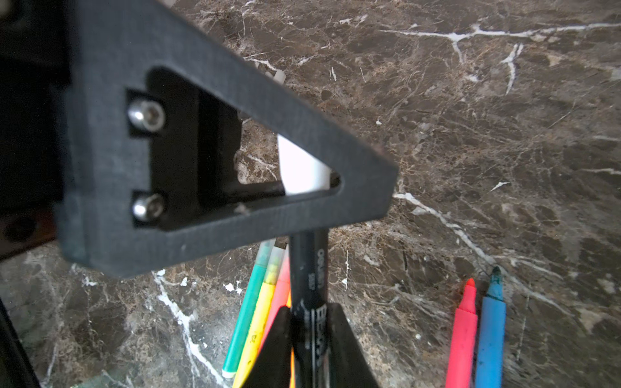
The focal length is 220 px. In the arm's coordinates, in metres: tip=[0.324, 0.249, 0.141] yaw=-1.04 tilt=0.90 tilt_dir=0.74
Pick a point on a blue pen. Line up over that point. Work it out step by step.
Blue pen: at (492, 344)
Where the gripper would land: (310, 317)
Error right in the image: about 0.111 m
Error up in the image: about -0.024 m
Image right, in the arm's axes = (cos(yaw), sin(yaw)) = (cos(-1.04), sin(-1.04)) = (0.506, -0.862)
Image up, in the arm's axes = (-sin(yaw), cos(yaw)) = (0.862, 0.506)
Move = error right * image right + error up * image up = 0.111 * (0.506, -0.862) + (-0.024) * (0.862, 0.506) = (0.035, -0.108) m
Goal = tip + move = (0.324, 0.249) + (0.035, -0.108) = (0.359, 0.141) m
Distance to move = sqrt(0.035^2 + (-0.108)^2) = 0.114 m
Already lined up (within 0.02 m)? 0.114 >= 0.02, so no
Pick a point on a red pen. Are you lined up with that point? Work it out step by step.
Red pen: at (464, 326)
Where the gripper would land: (310, 317)
Error right in the image: about 0.095 m
Error up in the image: about -0.013 m
Image right, in the arm's axes = (cos(yaw), sin(yaw)) = (cos(-1.04), sin(-1.04)) = (0.506, -0.862)
Image up, in the arm's axes = (-sin(yaw), cos(yaw)) = (0.862, 0.506)
Move = error right * image right + error up * image up = 0.095 * (0.506, -0.862) + (-0.013) * (0.862, 0.506) = (0.037, -0.088) m
Goal = tip + move = (0.324, 0.249) + (0.037, -0.088) = (0.361, 0.161) m
Distance to move = sqrt(0.037^2 + (-0.088)^2) = 0.095 m
Lined up (within 0.02 m)? 0.095 >= 0.02, so no
